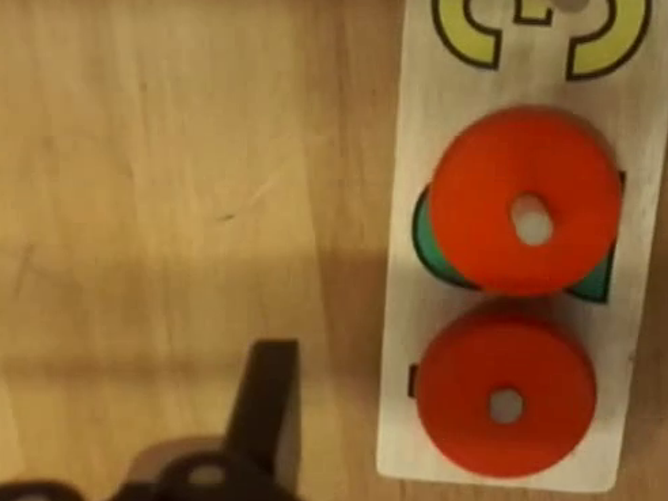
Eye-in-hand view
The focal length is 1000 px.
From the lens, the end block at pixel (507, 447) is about 205mm away.
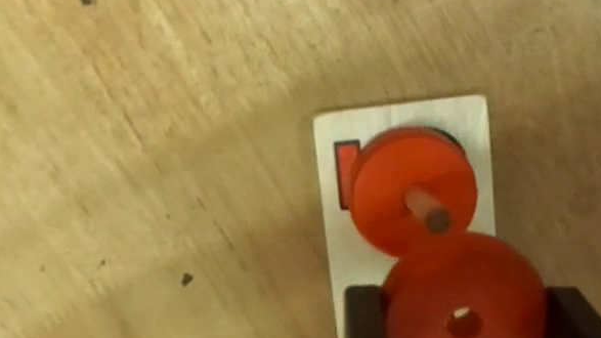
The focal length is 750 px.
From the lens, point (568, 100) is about 239mm away.
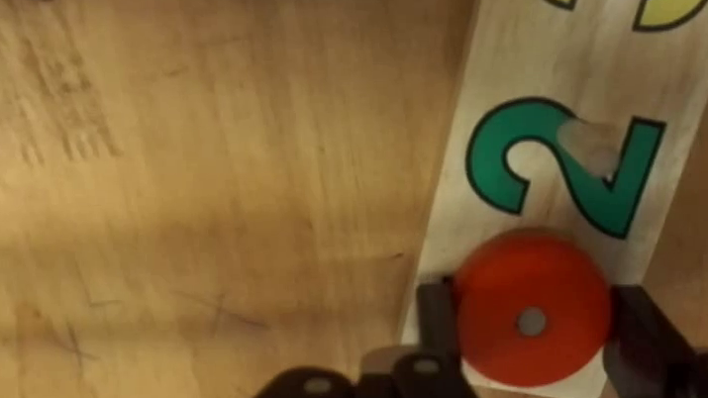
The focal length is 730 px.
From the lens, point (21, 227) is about 179mm away.
